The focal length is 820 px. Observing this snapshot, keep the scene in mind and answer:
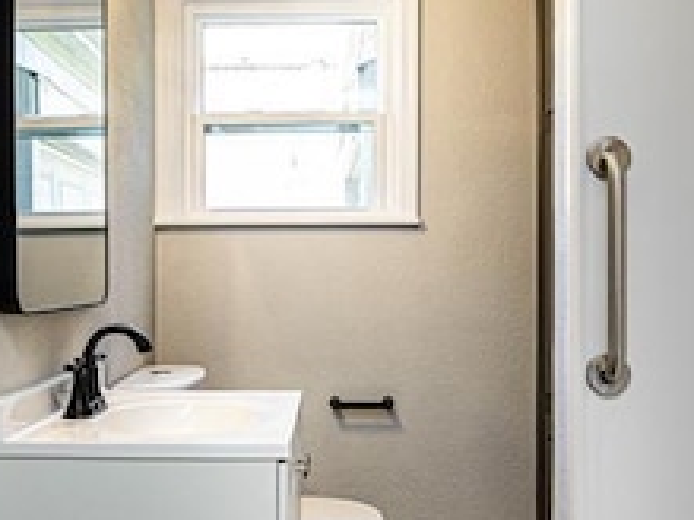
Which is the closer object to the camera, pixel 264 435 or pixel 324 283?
pixel 264 435

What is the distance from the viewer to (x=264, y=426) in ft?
5.04

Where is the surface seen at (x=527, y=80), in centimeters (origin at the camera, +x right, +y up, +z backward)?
(62, 60, -271)

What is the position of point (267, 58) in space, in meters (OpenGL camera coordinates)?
(-0.24, 0.68, -2.92)

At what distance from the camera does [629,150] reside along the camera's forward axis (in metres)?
1.35

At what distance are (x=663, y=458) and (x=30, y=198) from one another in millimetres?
1237

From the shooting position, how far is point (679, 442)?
1331mm

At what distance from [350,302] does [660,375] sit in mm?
1520

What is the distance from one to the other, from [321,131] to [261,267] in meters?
0.51

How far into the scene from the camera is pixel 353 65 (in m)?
2.87

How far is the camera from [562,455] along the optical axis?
1501 millimetres

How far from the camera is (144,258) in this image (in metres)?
2.73

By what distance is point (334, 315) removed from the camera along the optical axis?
9.11 ft

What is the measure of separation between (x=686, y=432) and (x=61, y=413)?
3.99 feet

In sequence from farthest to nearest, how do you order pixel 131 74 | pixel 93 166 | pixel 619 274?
1. pixel 131 74
2. pixel 93 166
3. pixel 619 274

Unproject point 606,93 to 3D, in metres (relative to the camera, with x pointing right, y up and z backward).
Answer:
(0.45, 0.29, -1.38)

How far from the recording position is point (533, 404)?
2.65 m

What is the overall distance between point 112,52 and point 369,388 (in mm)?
1264

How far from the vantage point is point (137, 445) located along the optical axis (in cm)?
139

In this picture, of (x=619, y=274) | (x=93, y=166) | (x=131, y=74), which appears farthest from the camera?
(x=131, y=74)

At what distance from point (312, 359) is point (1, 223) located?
1.39m

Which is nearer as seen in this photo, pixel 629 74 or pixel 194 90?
pixel 629 74

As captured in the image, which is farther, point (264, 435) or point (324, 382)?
point (324, 382)
